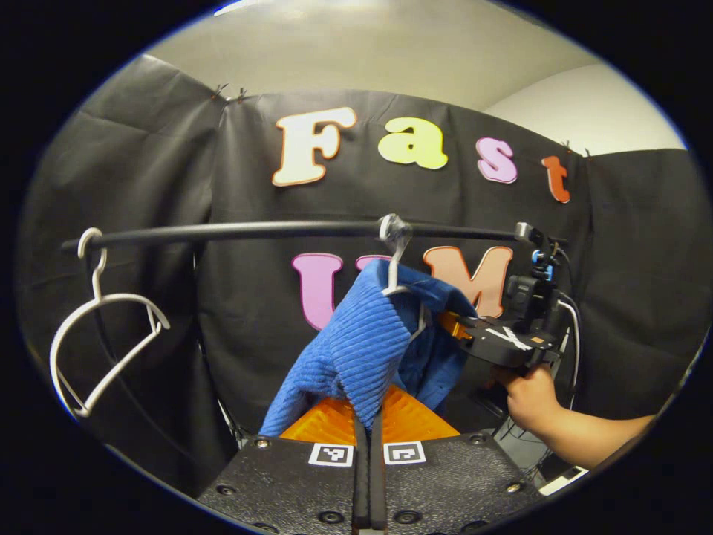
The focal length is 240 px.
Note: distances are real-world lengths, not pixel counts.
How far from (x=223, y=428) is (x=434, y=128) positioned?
1474 mm

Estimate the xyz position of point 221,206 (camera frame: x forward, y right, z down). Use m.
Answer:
(0.607, -0.404, -0.209)

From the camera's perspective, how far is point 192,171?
51.6cm

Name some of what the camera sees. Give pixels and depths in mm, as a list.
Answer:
- rail [261,231]: 210 mm

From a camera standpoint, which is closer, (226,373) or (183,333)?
(183,333)

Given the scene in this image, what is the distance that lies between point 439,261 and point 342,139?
0.513 meters

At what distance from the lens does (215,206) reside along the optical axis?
0.602 meters

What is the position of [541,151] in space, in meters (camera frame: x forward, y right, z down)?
(0.686, 0.807, -0.595)

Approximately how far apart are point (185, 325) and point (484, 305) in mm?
946

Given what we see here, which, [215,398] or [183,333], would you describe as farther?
[215,398]

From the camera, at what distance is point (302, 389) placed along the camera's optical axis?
10.8 cm

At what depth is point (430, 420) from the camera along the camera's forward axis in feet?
0.276

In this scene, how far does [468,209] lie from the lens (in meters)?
0.679

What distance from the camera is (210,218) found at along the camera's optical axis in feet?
1.972

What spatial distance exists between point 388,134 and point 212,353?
3.186 ft

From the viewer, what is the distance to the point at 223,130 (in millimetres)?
590

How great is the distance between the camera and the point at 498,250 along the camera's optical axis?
68.3 centimetres
